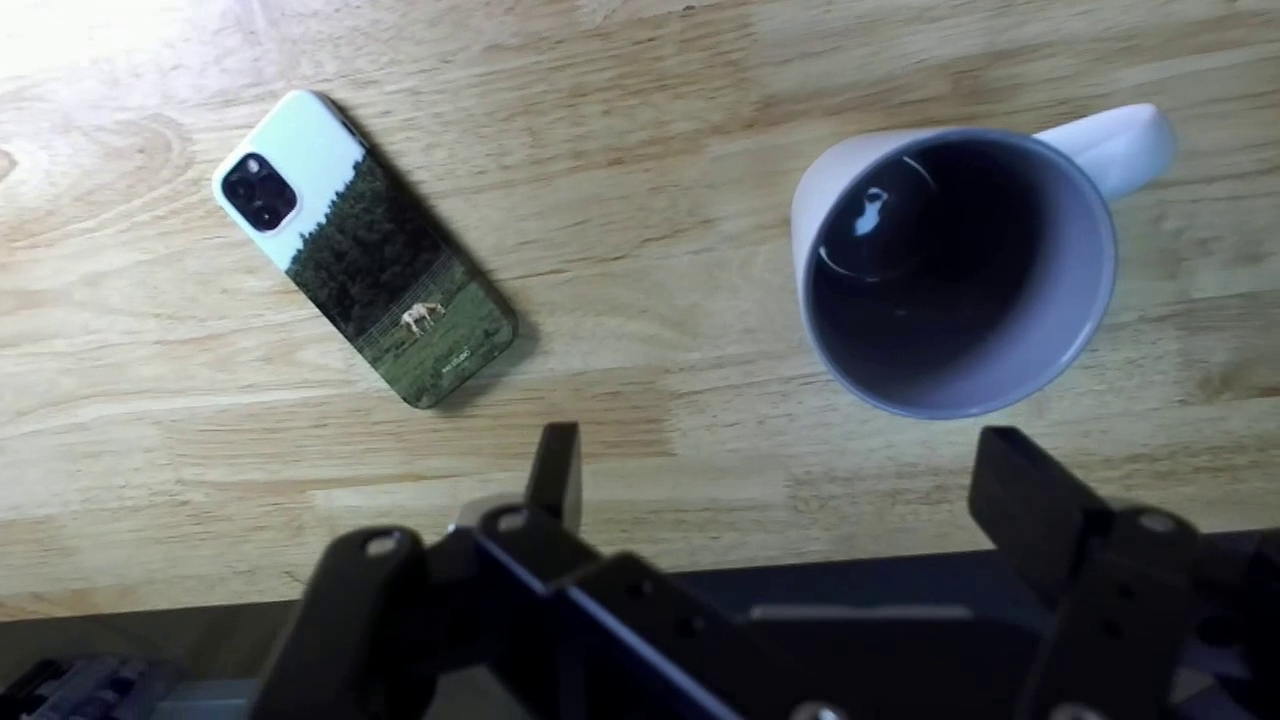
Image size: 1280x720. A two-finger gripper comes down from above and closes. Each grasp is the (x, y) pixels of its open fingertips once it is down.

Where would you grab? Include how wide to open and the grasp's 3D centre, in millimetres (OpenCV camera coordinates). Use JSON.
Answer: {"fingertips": [[765, 254], [1055, 127]], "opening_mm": 90, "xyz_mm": [79, -52, 224]}

